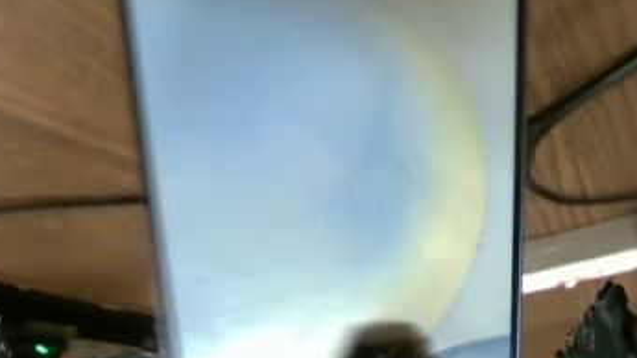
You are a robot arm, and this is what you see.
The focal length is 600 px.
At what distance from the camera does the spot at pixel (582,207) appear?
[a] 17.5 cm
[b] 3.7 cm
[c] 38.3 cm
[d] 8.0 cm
c
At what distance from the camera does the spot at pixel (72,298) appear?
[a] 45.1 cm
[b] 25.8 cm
a
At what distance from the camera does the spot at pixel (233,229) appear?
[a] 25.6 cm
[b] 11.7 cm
b
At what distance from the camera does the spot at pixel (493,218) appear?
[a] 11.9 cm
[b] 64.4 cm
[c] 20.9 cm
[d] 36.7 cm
a
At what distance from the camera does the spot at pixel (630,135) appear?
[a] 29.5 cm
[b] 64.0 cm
a
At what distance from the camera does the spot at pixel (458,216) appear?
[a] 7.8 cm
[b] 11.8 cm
b
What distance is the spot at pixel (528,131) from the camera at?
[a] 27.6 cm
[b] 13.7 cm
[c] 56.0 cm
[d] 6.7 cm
a
